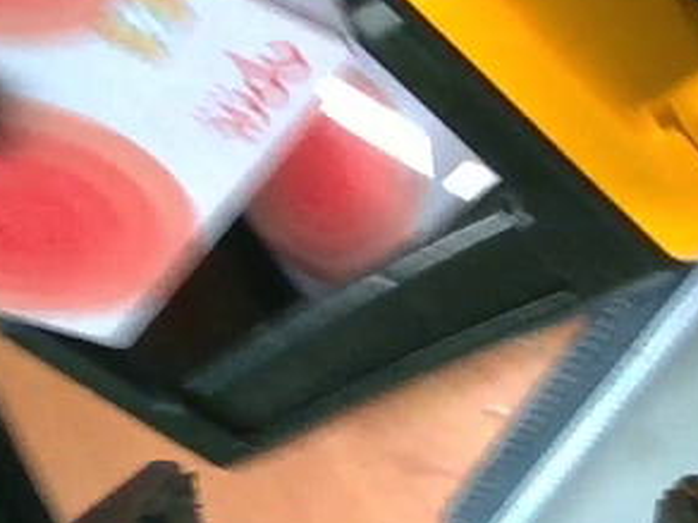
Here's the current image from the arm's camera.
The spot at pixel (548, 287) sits 16 centimetres from the camera.
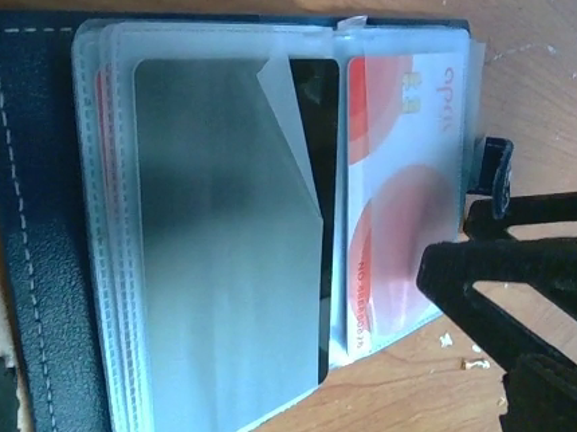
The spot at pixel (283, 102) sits 11 centimetres from the camera.
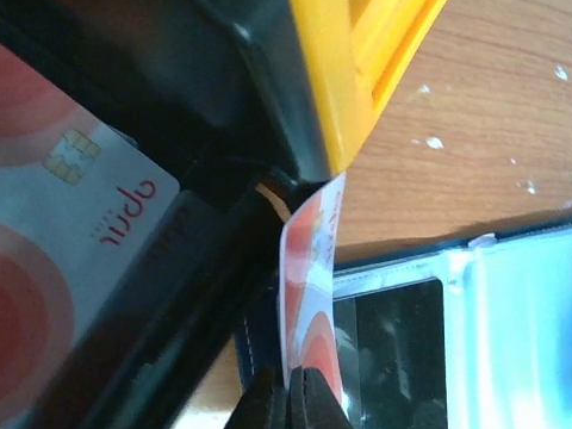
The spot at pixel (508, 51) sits 17 centimetres from the camera.
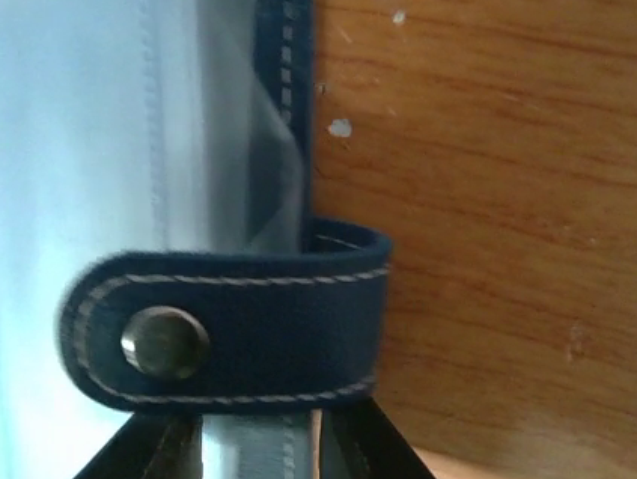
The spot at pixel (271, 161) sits 9 centimetres from the camera.
